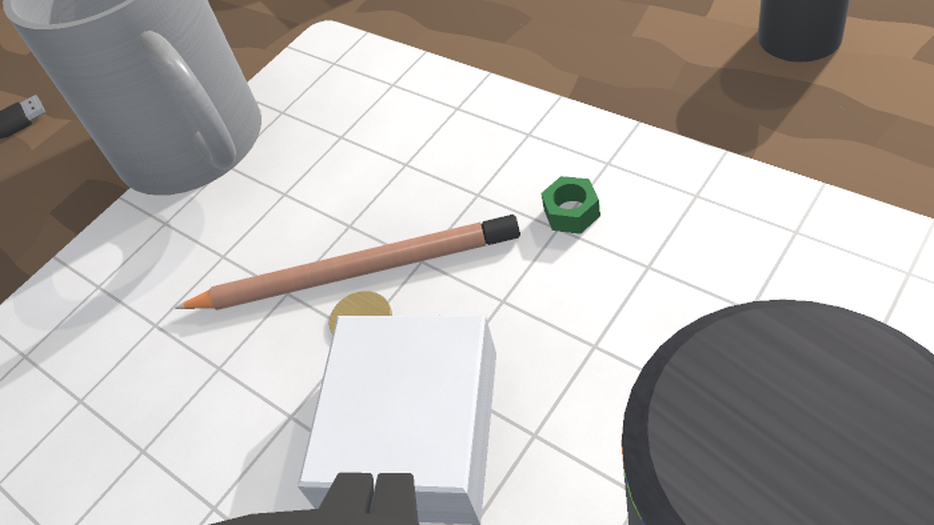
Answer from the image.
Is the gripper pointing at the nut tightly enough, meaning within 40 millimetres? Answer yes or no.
No.
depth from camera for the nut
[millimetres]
335 millimetres.
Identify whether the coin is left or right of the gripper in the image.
Left.
